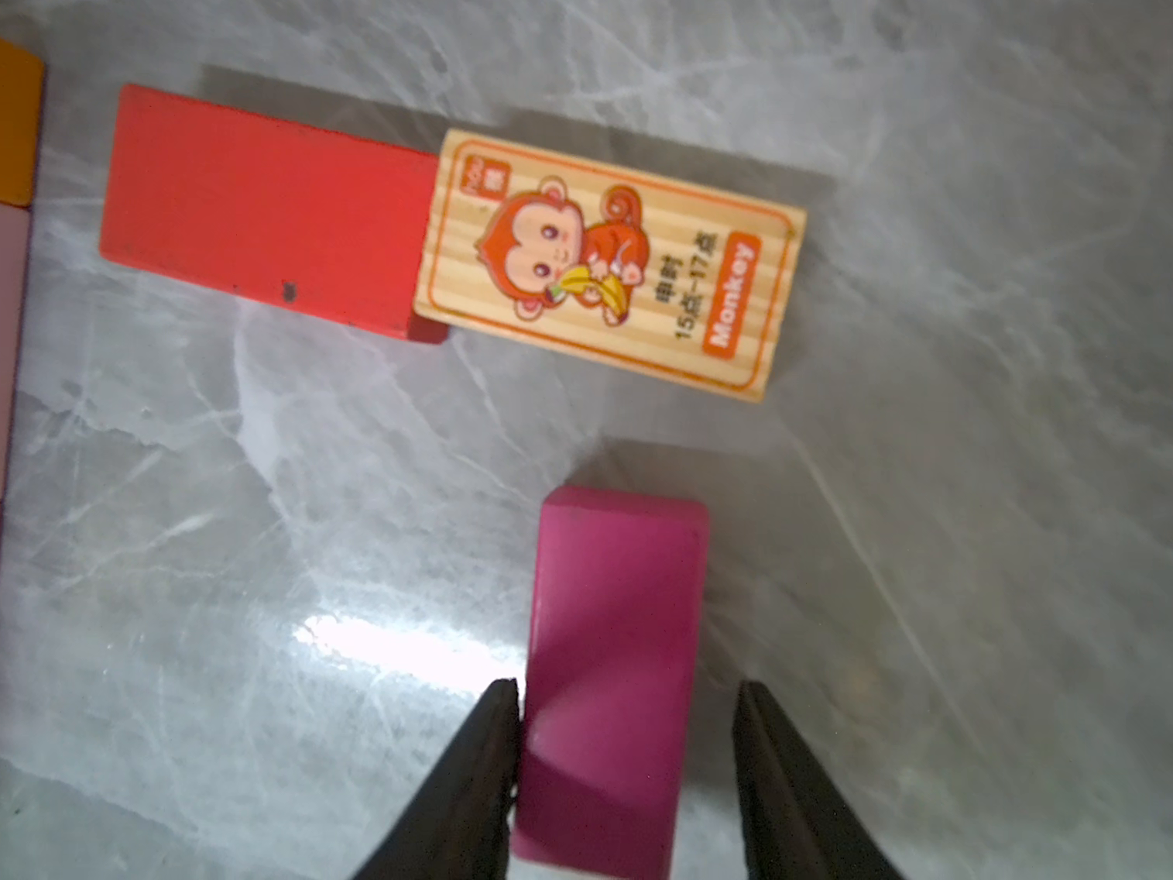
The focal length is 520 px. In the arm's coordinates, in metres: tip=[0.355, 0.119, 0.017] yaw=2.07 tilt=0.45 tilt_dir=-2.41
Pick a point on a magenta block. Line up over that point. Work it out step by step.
Magenta block: pixel (614, 635)
Where the gripper would land: (630, 711)
Offset right in the picture ≈ -0.002 m
Offset up in the picture ≈ 0.018 m
Picture right, in the arm's axes = (cos(yaw), sin(yaw)) = (cos(2.07), sin(2.07)) = (-0.479, 0.878)
Picture up, in the arm's axes = (-sin(yaw), cos(yaw)) = (-0.878, -0.479)
Move = offset right × picture right + offset up × picture up = -0.002 × (-0.479, 0.878) + 0.018 × (-0.878, -0.479) = (-0.015, -0.010) m
New position = tip + move = (0.355, 0.119) + (-0.015, -0.010) = (0.340, 0.109) m
Length of the move = √((-0.015)² + (-0.010)²) = 0.018 m
Lined up before the move (within 0.02 m)? 0.018 < 0.02, so yes
